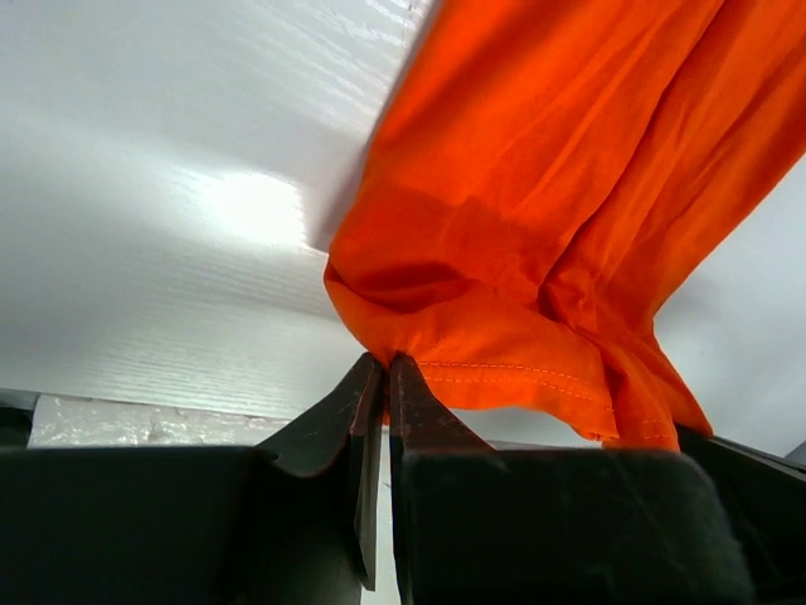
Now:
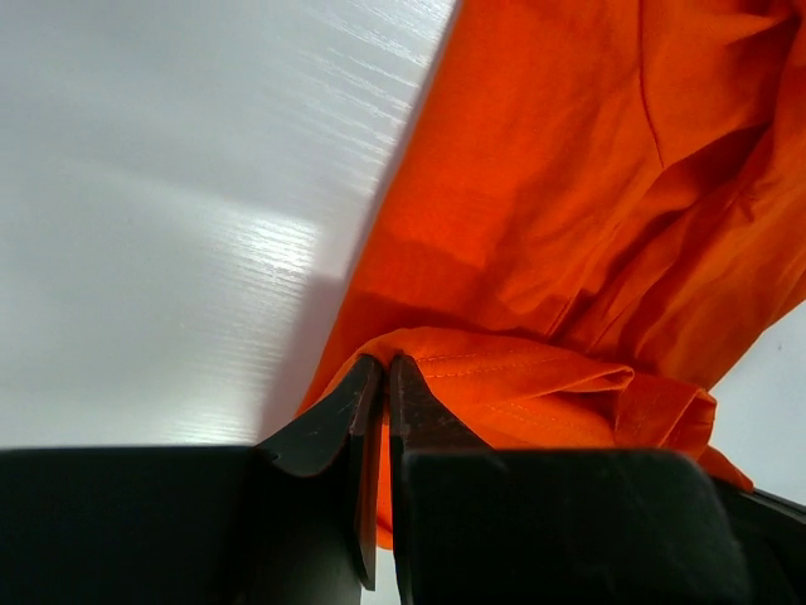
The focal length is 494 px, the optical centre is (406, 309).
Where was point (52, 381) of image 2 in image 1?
out of view
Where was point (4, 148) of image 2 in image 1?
out of view
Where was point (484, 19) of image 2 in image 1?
out of view
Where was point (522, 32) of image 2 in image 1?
out of view
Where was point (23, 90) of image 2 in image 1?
out of view
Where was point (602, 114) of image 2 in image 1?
out of view
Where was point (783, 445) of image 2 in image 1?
out of view
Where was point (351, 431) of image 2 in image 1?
on the gripper
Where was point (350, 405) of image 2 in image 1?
on the gripper
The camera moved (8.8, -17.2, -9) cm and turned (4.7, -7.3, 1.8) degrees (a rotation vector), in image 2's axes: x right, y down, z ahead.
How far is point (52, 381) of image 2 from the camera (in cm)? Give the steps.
Match in image 1: out of view, so can't triangulate
Depth by eye ≈ 18.0 cm
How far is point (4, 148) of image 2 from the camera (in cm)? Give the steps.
Match in image 1: out of view, so can't triangulate
Depth by eye ≈ 13.6 cm
